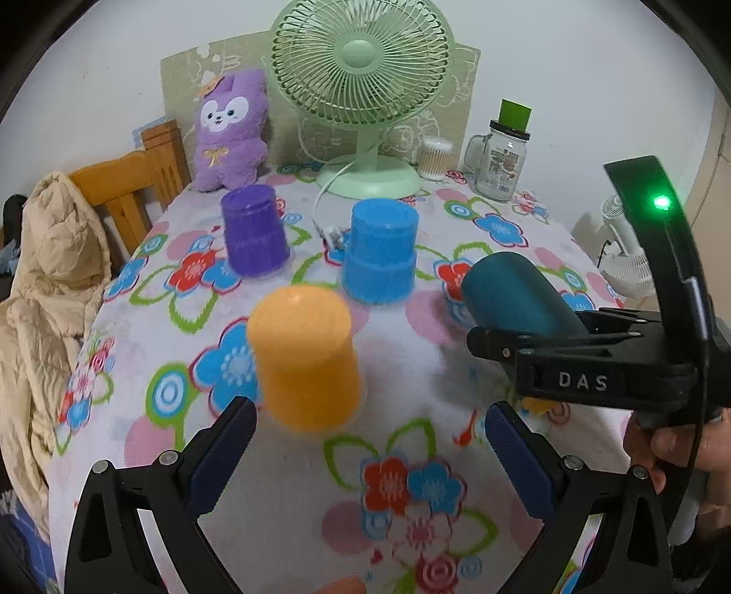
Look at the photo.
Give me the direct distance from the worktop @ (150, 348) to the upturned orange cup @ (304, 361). It's about 19.0 centimeters.
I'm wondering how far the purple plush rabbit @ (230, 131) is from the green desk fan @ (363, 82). About 23.6 centimeters.
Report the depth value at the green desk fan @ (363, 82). I'd say 22.6 centimeters.
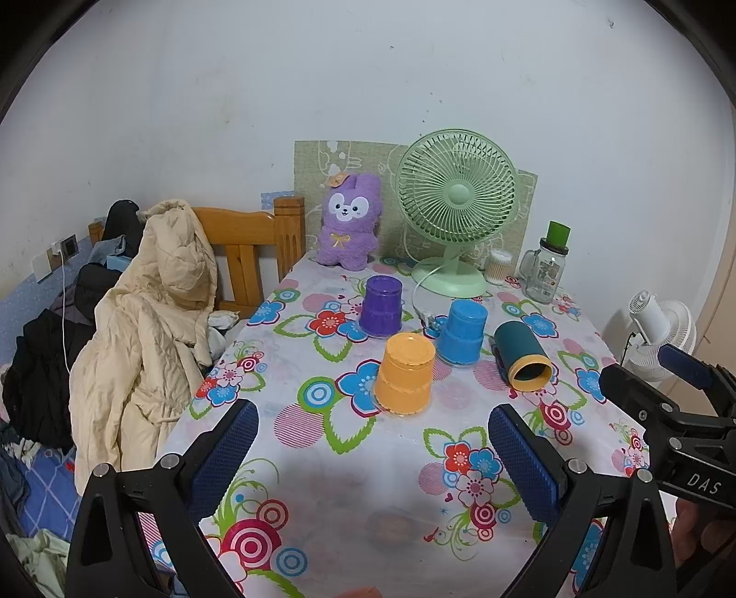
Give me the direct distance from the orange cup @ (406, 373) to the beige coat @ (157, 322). It's about 45.5 centimeters.
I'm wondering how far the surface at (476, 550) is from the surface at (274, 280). About 77.7 centimeters.
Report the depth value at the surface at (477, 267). I'd say 69.4 centimeters.
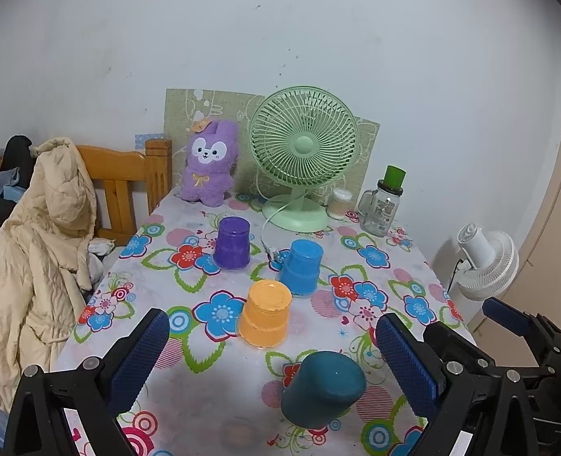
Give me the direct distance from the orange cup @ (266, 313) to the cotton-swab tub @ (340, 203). It's about 45.9 centimeters.
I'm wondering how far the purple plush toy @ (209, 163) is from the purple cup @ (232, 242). About 26.4 centimeters.
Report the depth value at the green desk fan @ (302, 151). I'd say 45.3 centimeters.
